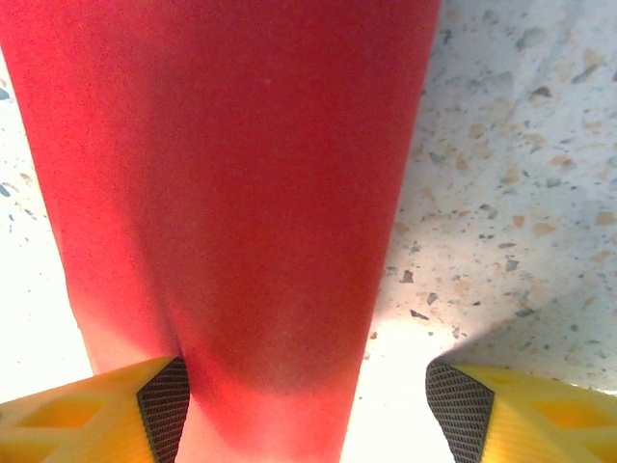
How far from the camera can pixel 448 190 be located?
6.9 centimetres

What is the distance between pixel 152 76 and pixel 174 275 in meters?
0.043

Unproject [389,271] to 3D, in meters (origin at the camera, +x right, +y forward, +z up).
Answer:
(0.017, 0.080, -0.008)

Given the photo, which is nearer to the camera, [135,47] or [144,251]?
[135,47]

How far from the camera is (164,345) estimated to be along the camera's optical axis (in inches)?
3.93

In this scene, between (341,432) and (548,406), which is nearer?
(548,406)

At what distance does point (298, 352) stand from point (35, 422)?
0.165 ft

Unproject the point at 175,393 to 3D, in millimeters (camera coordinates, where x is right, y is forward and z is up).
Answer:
(-31, 86, -36)

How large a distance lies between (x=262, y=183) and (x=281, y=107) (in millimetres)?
15

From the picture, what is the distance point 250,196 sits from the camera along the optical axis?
7.4cm

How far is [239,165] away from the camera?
71 millimetres

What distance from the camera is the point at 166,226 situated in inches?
3.25

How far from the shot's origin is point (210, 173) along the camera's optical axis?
2.90 inches

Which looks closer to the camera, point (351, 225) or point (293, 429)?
point (351, 225)

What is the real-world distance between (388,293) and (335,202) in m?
0.026

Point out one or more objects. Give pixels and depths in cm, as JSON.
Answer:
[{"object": "red paper", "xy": [231, 164], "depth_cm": 7.2}]

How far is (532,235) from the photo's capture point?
2.70 inches

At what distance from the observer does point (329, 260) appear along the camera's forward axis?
0.250 ft
